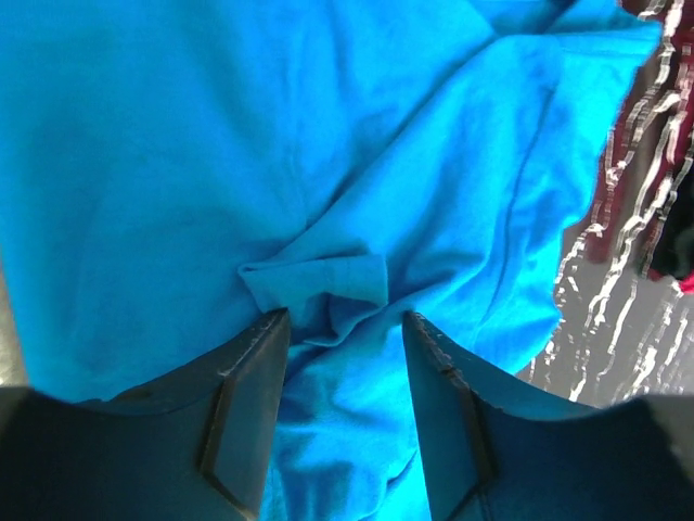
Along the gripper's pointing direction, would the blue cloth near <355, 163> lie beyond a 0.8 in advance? Yes
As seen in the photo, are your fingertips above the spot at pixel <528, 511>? Yes
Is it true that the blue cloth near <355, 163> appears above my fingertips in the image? Yes
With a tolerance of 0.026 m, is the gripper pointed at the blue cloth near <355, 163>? No
